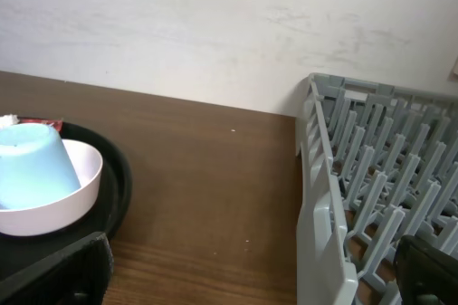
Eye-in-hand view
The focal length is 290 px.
Which direction, right or left, would you tug the cup at (31, 169) to get it farther from the middle of the image?

Left.

To come at the cup at (31, 169) from its side facing the gripper, should you approach it from its right or left, in the camera's view?

Right.

Which side of the frame, left or right, is free of the white bowl at (43, 219)?

Right.

